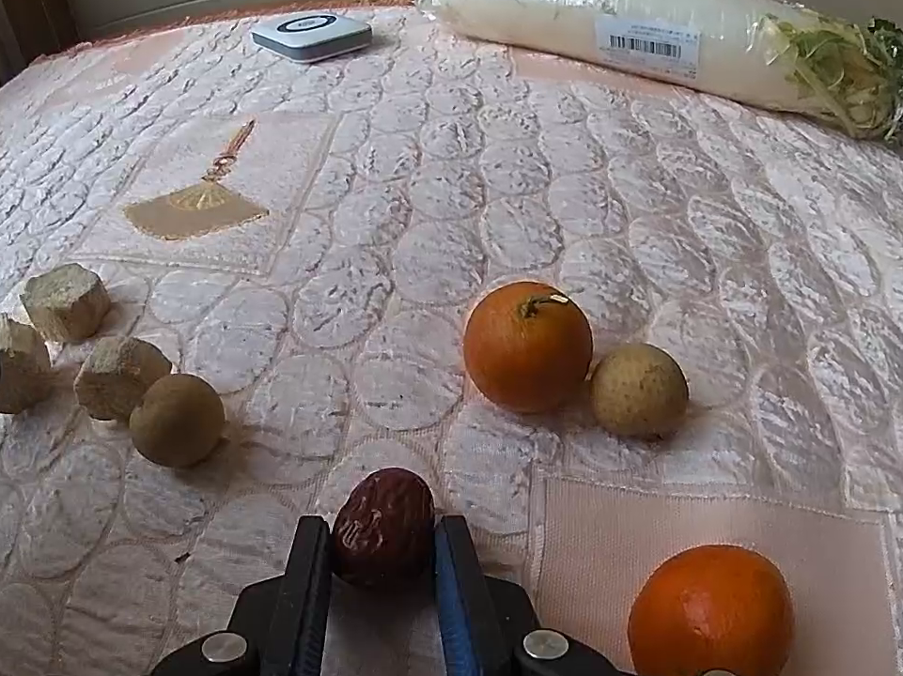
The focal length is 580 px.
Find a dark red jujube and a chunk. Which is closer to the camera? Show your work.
Dark red jujube: pixel (385, 527), depth ≈ 11.5 cm
Chunk: pixel (19, 362), depth ≈ 15.7 cm
Compare the depths: 11.5 < 15.7
Closer: dark red jujube
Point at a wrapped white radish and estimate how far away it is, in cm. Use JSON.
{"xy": [667, 34], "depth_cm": 23.8}
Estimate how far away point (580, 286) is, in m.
0.17
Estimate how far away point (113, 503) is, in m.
0.15
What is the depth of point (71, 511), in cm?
14.6
